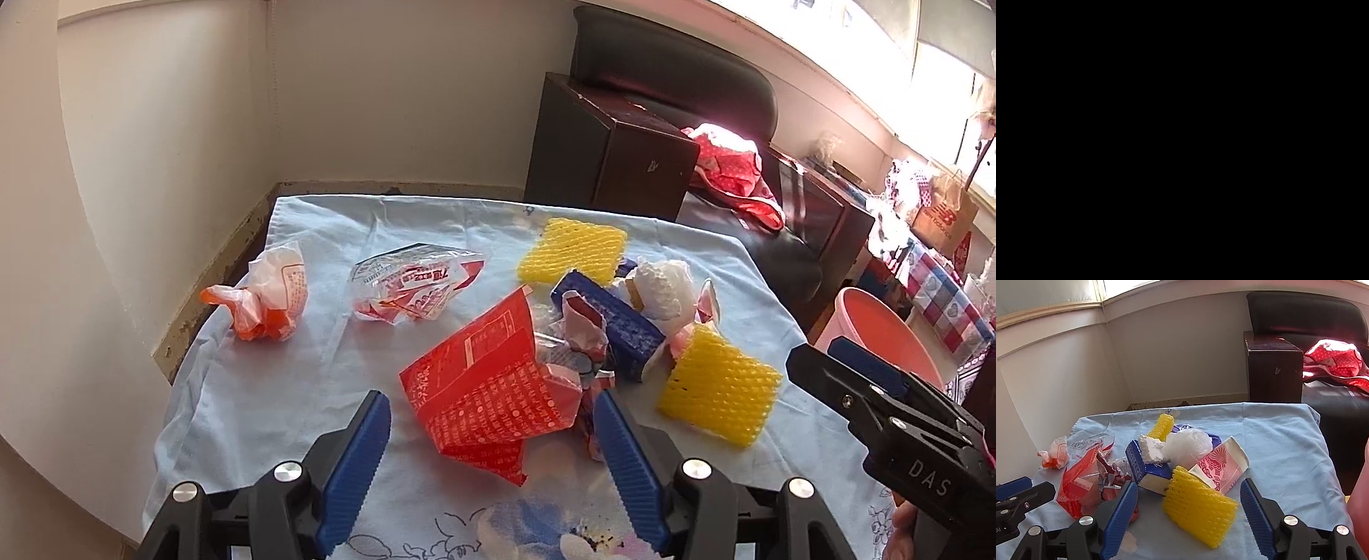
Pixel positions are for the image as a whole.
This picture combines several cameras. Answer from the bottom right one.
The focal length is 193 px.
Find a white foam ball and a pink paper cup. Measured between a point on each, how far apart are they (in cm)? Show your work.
White foam ball: at (1188, 445), depth ≈ 22.2 cm
Pink paper cup: at (1222, 467), depth ≈ 22.1 cm
Offset in the image plane ≈ 4.7 cm
Depth offset = 22.2 - 22.1 = 0.1 cm
Straight-line distance = √(offset in the image plane² + depth offset²) = √(4.7² + 0.1²) = 4.7 cm
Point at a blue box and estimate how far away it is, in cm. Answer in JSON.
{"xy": [1144, 470], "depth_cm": 19.9}
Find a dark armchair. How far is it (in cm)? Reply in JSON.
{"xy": [1312, 329], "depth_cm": 79.5}
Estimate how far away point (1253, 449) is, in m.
0.27
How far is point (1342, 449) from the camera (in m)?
0.58
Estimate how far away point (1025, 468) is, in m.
0.48
